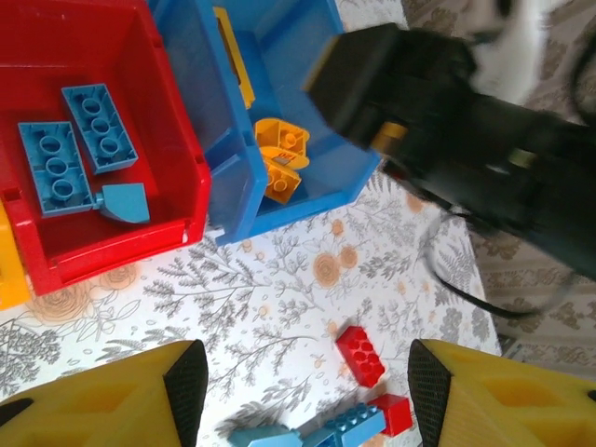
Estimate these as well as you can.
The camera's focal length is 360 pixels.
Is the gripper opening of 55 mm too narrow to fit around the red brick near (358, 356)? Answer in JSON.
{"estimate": false}

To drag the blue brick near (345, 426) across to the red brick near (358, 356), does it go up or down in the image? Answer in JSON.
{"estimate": "up"}

